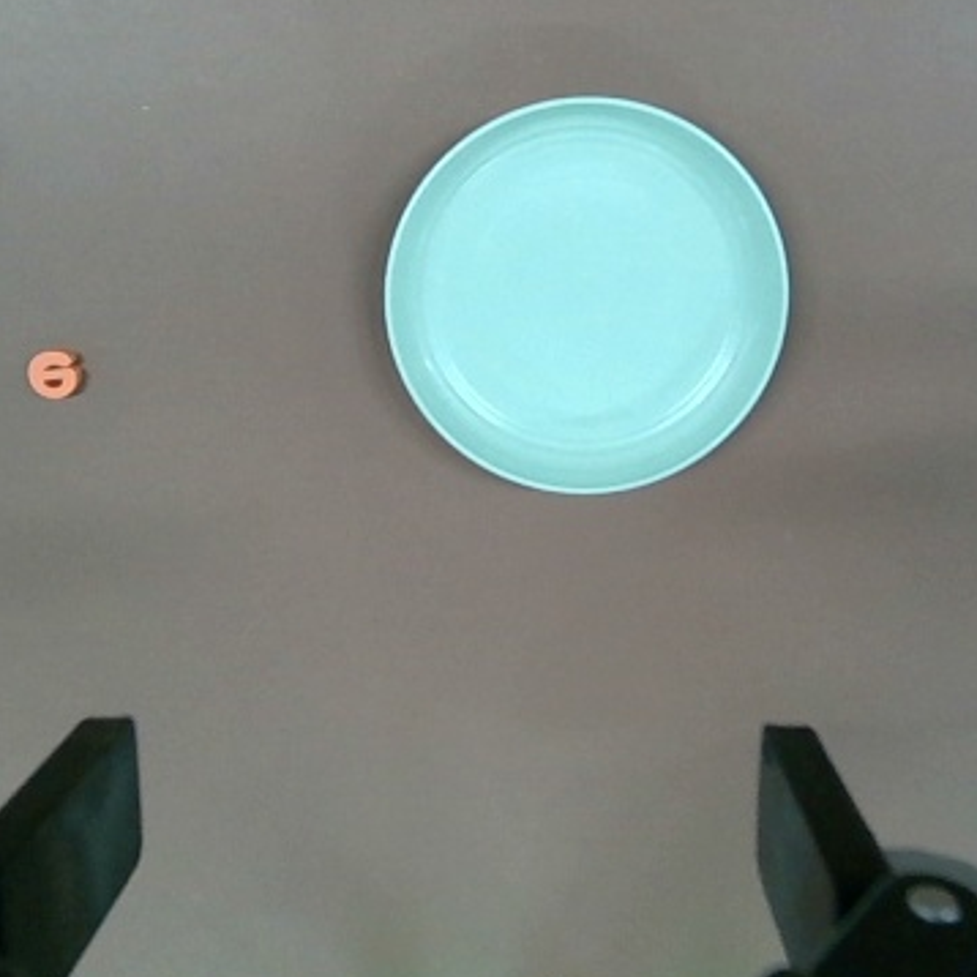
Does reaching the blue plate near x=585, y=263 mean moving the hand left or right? right
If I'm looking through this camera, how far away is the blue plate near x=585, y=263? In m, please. approximately 0.535 meters
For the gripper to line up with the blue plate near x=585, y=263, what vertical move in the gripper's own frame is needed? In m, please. 0.067 meters up
